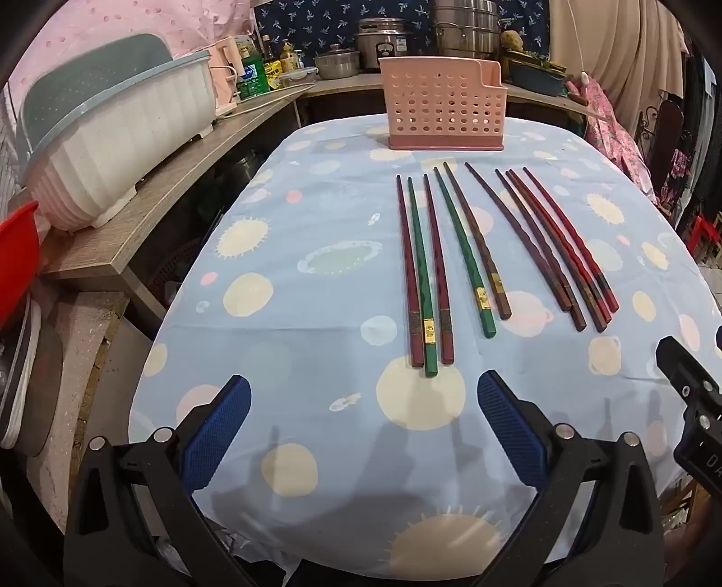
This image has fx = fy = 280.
Q1. how far is the surface at (357, 231) from the surface at (308, 187) in real life
Answer in a sentence.
A1. I get 4.7 inches.

Q2. Work out how far the surface at (525, 137) is from the camera's viewpoint. Answer in a sentence.
A2. The camera is 15.4 inches from the surface at (525, 137).

Q3. camera-to-surface at (320, 148) minus camera-to-surface at (308, 187)? Tell me briefly.
A3. By about 3.4 inches.

Q4. Give me the direct distance from the surface at (410, 362) to the surface at (525, 137). Tell me briefly.
A4. Looks like 19.0 inches.

Q5. distance between the surface at (210, 380) and the surface at (320, 148)? Tell me briefly.
A5. 15.4 inches

Q6. What is the range offset of the surface at (357, 231) behind the surface at (347, 532)? Answer in a sentence.
A6. The gap is 6.0 inches.

Q7. How far is the surface at (410, 362) from me, looking through this camera? Tell me briefly.
A7. Looks like 6.8 inches.

